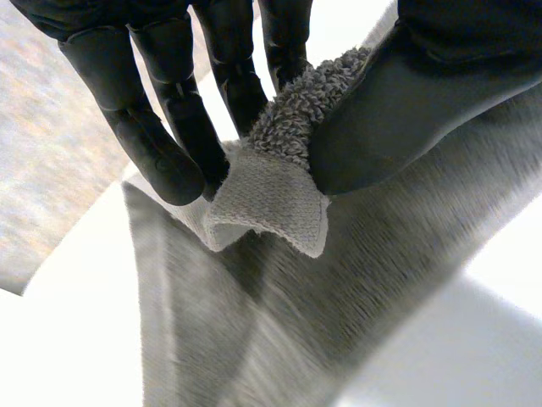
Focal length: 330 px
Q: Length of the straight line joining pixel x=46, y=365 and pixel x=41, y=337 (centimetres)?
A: around 6.1 cm
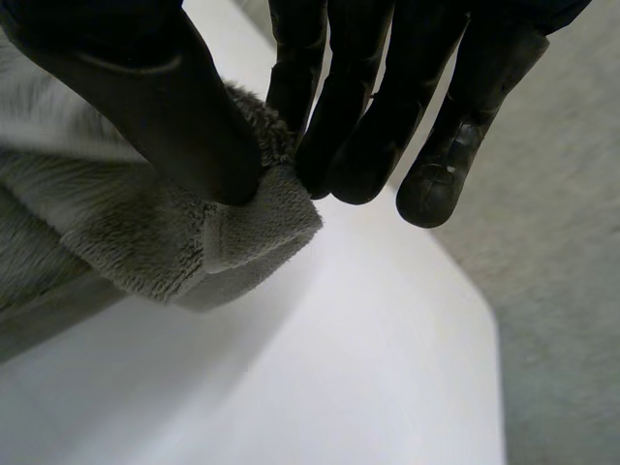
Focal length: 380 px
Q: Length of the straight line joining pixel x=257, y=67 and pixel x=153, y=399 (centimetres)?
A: around 46.7 cm
